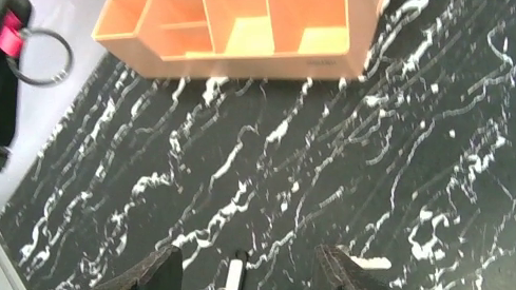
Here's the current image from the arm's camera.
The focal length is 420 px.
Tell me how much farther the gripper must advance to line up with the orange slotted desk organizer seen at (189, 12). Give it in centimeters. 40.0 centimeters.
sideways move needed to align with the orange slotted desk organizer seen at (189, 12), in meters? Left by 0.078 meters.
